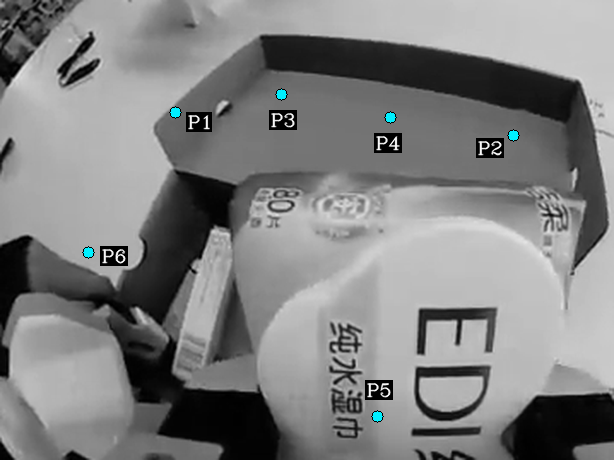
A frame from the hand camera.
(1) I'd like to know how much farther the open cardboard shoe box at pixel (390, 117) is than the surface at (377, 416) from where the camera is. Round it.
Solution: 7 inches
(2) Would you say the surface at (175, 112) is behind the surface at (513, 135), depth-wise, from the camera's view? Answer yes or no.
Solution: yes
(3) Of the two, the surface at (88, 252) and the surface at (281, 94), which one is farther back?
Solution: the surface at (88, 252)
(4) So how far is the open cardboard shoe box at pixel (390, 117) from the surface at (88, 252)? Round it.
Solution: 15 inches
